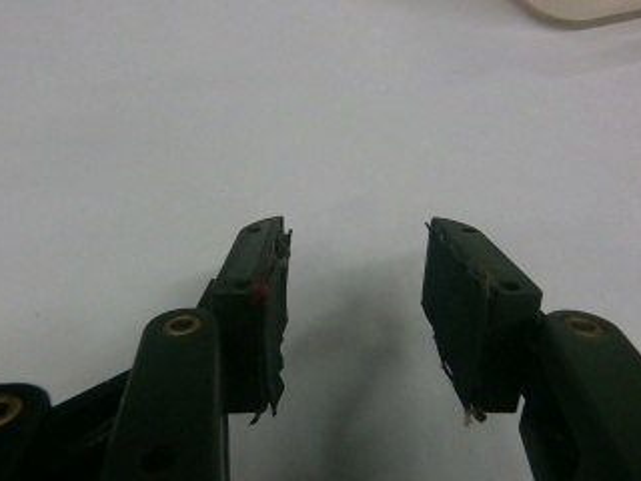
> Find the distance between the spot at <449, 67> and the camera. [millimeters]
Roughly 192 mm
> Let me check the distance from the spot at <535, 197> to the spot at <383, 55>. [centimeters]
Roughly 9.4 cm
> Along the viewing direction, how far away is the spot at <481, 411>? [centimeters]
Roughly 7.7 cm
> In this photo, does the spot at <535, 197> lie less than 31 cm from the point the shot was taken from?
Yep
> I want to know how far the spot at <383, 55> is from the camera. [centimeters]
Roughly 19.6 cm
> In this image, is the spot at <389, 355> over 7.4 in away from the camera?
Nope
